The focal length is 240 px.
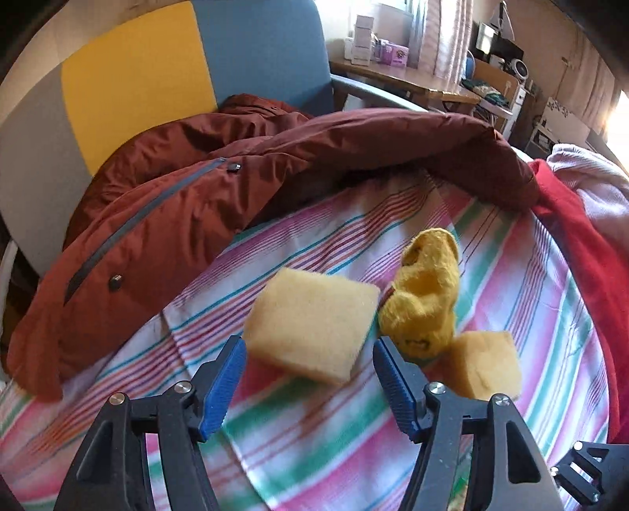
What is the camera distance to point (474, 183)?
0.23 m

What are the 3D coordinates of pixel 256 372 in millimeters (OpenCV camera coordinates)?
(-33, 61, 141)

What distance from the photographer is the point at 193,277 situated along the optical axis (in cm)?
16.6

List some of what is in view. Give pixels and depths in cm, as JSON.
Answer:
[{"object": "jacket", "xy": [197, 188], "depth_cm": 15.4}, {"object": "sock", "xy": [425, 299], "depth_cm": 11.6}]

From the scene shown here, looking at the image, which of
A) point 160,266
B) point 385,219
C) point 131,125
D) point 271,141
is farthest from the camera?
point 131,125

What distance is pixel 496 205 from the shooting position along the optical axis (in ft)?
0.78

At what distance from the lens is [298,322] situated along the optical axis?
4.86 inches

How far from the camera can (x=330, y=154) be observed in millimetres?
179

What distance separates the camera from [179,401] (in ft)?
0.21

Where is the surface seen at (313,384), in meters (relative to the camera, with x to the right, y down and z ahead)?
(0.003, 0.067, 0.138)

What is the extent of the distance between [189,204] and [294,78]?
2.056 ft

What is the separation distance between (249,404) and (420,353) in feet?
0.35

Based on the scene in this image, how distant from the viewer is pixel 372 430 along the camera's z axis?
0.401ft

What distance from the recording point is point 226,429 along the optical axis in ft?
0.39

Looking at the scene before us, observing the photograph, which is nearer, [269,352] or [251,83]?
[269,352]

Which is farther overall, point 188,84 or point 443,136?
point 188,84

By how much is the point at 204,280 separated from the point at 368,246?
0.13 m

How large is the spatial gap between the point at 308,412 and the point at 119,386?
0.14m
